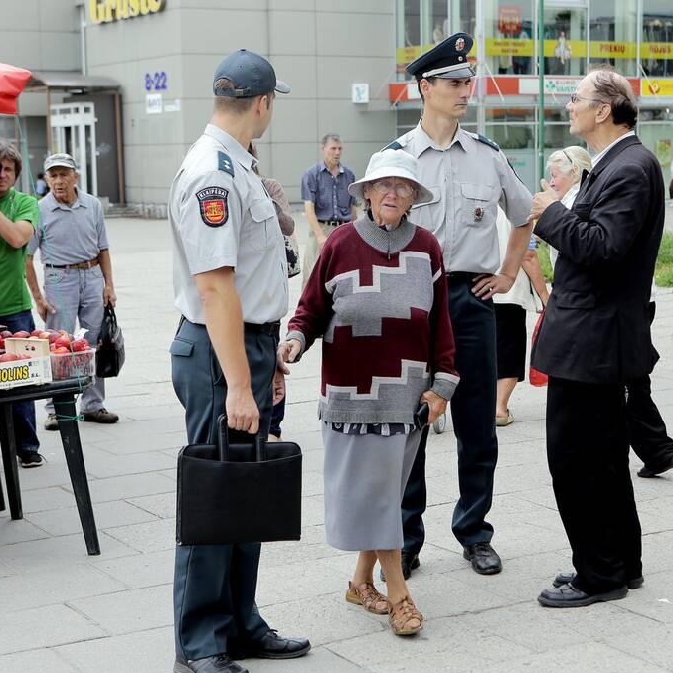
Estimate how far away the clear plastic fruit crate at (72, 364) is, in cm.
599.6
